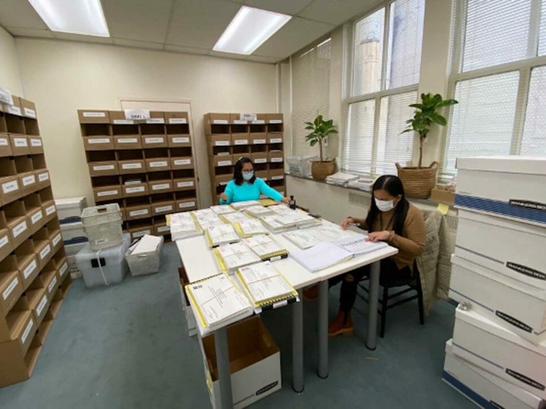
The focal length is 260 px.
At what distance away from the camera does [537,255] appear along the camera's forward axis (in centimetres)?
114

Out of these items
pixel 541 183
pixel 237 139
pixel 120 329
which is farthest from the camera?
pixel 237 139

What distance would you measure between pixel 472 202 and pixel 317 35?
3.09m

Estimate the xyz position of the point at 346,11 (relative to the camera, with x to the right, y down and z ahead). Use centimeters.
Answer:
(81, -214, 287)

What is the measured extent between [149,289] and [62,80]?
3037 millimetres

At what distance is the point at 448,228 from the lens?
2153 millimetres

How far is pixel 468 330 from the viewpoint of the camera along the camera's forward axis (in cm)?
143

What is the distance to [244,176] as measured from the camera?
9.41 feet

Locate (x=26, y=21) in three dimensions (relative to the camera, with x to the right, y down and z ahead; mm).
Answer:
(-2681, -1988, 2743)

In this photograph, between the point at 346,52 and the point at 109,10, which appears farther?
the point at 346,52

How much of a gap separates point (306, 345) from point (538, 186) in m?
1.59

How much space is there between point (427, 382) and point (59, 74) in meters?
5.00

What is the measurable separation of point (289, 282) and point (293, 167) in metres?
3.19

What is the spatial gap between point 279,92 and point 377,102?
84.4 inches

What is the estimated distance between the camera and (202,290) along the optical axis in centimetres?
119

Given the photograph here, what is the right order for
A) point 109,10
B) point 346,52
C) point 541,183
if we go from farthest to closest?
point 346,52 → point 109,10 → point 541,183

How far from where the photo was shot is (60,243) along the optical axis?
2.65 meters

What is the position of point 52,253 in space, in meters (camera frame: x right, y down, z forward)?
(-2.10, 0.46, 2.41)

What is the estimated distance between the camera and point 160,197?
4.02m

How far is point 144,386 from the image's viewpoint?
160 cm

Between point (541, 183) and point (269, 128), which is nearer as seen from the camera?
point (541, 183)

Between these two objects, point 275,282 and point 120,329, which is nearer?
point 275,282

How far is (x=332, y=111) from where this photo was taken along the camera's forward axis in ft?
12.1
